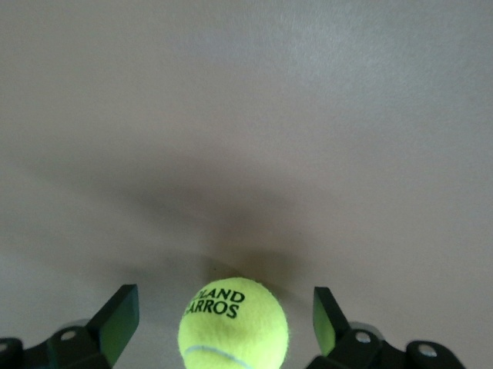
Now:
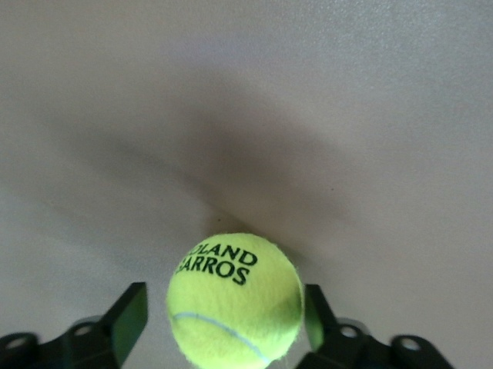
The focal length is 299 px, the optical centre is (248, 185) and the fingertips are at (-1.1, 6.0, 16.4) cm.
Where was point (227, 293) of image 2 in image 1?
[223, 326]
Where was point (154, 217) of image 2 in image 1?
[163, 273]
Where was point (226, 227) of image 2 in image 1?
[221, 274]
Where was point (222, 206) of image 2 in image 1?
[216, 258]
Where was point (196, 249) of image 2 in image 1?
[197, 295]
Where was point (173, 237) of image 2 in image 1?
[180, 288]
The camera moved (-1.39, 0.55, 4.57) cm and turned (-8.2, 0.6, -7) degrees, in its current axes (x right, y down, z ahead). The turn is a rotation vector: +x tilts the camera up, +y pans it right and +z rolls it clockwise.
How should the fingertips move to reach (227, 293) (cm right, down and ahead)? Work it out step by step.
Same point in image 1: (223, 326)
Lens distortion: small
Without the rotation = (223, 326) rotated by (8.2, -0.6, 7) degrees = (208, 273)
Shift in y = 273 - 293 = -20 px
Pixels from centre = 273 - 185 = 88 px
Depth = (focal length × move down - pixels from centre × move ahead) / shift = (299 × 0.55 - 88 × 4.57) / (-20) = (164.45 - 402.16) / (-20) = -237.71 / (-20) = 11.9 cm
Right of the camera = (x - centre x) × depth / focal length = (227 - 248) × 11.9 / 299 = -0.8 cm
Down from the camera = (y - centre y) × depth / focal length = (293 - 185) × 11.9 / 299 = 4.3 cm
Offset = (right, down, depth) - fingertips = (-0.8, 4.3, 11.9) - (-1.1, 6.0, 16.4) = (0.3, -1.7, -4.5) cm
Between the fingers? no
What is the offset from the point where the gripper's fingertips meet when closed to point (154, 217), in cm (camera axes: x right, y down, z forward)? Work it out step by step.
Same point in image 1: (163, 273)
Lens distortion: small
Without the rotation = (163, 273) rotated by (8.2, -0.6, 7) degrees = (155, 218)
Shift in x = 155 - 154 = 1 px, too small to triangulate
Depth by eye ≈ 17.6 cm
Right of the camera = (x - centre x) × depth / focal length = (154 - 248) × 17.6 / 299 = -5.5 cm
Down from the camera = (y - centre y) × depth / focal length = (217 - 185) × 17.6 / 299 = 1.9 cm
Offset = (right, down, depth) - fingertips = (-5.5, 1.9, 17.6) - (-1.1, 6.0, 16.4) = (-4.4, -4.1, 1.2) cm
Between the fingers? no
